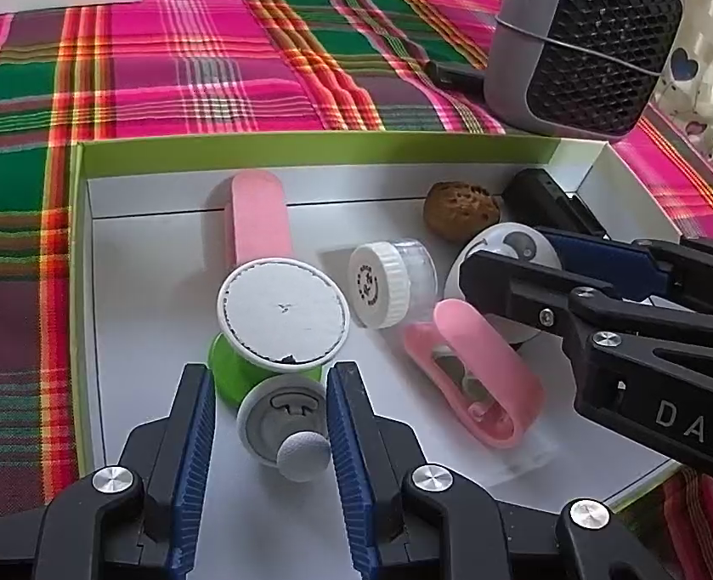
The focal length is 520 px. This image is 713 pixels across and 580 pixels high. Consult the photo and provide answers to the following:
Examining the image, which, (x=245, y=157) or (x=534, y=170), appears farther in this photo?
(x=534, y=170)

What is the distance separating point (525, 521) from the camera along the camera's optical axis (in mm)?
78

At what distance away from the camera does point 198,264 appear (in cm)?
16.9

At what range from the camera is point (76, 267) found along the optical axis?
0.388 feet

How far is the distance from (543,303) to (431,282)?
3.5cm

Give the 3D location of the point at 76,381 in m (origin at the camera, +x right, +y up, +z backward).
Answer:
(-0.058, -0.020, -0.097)

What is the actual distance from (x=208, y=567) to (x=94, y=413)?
0.160 feet

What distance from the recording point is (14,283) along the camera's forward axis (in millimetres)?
143

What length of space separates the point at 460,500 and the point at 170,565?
0.045 metres

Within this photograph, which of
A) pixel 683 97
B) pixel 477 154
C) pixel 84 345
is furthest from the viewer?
pixel 683 97

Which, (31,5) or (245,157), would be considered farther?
(31,5)

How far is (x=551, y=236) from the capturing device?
183mm

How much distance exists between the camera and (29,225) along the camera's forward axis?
0.158m

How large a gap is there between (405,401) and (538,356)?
59 mm

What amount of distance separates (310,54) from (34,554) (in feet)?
0.935

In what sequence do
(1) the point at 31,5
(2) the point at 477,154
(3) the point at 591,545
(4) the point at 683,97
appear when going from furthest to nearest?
(4) the point at 683,97 > (1) the point at 31,5 > (2) the point at 477,154 > (3) the point at 591,545

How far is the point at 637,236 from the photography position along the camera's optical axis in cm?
22.9

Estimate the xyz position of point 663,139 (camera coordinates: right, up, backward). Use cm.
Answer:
(26.4, 11.7, -37.4)

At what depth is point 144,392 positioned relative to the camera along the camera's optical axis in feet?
0.447

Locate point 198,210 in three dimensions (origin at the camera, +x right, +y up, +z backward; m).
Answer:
(-0.057, 0.028, -0.181)

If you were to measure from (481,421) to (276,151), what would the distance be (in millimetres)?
111

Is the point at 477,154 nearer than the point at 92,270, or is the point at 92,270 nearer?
the point at 92,270

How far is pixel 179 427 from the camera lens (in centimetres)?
9.1
